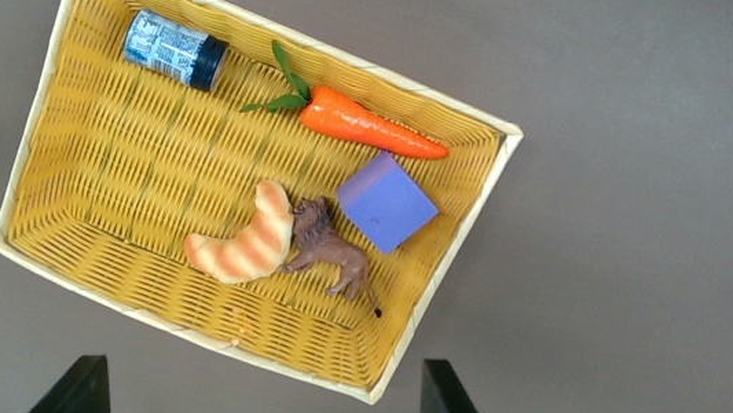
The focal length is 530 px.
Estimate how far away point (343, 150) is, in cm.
50.9
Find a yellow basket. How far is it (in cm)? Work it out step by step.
Pixel: (43, 127)
Edges: (36, 100), (446, 270)
Size in the image = sqrt((446 - 36)^2 + (270 - 100)^2) = 444 px
Real size ≈ 38.0 cm
Distance = focal length * real size / size in the image = 530 * 38.0 / 444 = 45.4 cm
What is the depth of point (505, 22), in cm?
48.2
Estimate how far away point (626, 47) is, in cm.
48.5
